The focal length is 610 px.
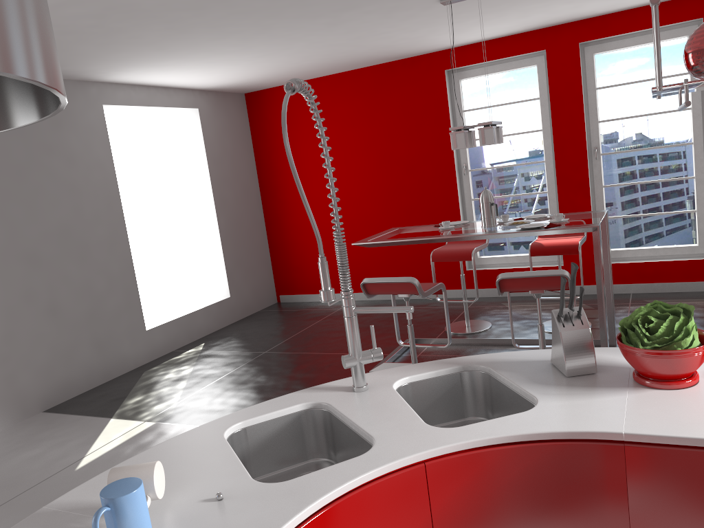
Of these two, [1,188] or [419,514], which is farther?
[1,188]

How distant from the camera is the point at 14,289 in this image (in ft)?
15.2

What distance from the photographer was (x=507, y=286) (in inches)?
136

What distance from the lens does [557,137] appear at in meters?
5.91

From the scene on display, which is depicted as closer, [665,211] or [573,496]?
[573,496]

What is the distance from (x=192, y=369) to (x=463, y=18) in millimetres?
3728

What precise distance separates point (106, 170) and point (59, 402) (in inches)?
80.1

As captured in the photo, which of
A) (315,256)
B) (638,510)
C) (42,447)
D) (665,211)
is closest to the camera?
(638,510)

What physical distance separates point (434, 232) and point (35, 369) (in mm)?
3258

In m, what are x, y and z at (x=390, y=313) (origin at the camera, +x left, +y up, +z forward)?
(-0.40, -0.52, 6.38)

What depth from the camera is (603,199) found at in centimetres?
594

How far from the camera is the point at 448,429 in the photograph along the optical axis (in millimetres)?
1512

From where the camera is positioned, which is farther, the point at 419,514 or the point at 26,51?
the point at 419,514

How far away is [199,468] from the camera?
1484mm

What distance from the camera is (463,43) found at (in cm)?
602

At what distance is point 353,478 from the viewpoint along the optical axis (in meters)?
1.34

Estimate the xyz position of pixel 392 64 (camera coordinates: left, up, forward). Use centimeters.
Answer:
(-43, 212, 649)

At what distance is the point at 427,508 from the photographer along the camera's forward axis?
1431mm

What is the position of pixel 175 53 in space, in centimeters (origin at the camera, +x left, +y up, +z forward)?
(137, 163, 475)

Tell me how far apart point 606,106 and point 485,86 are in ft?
3.89

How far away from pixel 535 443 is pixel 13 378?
4350 mm

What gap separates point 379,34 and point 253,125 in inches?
108

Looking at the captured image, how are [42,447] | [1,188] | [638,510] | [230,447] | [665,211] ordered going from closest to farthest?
[638,510] → [230,447] → [42,447] → [1,188] → [665,211]
